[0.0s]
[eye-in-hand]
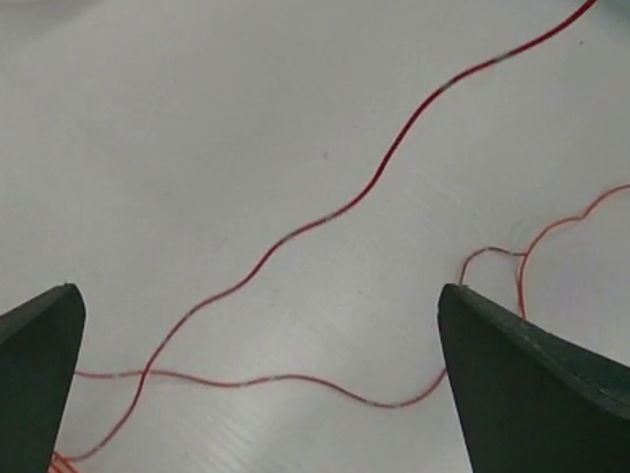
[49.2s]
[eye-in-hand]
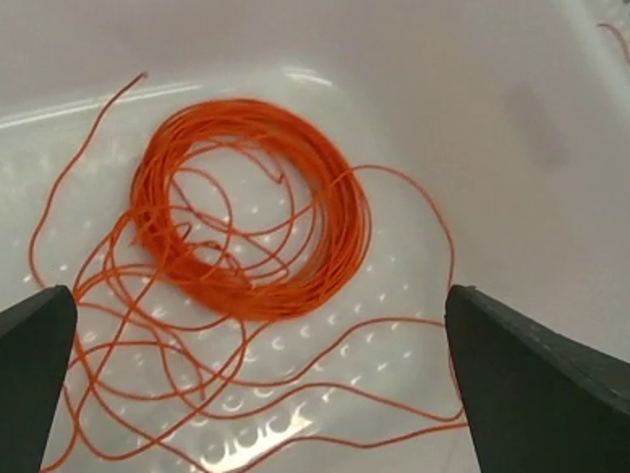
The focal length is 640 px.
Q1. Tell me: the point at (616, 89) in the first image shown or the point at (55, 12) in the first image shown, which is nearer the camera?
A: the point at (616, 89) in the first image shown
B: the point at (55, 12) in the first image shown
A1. B

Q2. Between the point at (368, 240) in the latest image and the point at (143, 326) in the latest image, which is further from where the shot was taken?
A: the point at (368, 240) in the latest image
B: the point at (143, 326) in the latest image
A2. A

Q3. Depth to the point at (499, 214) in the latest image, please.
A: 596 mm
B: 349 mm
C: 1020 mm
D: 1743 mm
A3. B

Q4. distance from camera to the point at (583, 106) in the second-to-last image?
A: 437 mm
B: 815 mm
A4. A

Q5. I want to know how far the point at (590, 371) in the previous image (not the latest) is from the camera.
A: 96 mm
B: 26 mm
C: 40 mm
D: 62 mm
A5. A

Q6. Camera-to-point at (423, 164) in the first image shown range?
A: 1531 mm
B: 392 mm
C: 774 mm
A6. B

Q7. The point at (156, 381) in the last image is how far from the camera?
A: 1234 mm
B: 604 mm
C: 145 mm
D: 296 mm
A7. D

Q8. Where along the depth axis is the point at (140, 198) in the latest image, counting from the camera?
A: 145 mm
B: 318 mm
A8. B

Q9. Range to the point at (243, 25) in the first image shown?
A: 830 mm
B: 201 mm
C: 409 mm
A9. C

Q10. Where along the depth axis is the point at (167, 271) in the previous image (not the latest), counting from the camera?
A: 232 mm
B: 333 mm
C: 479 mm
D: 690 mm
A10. B

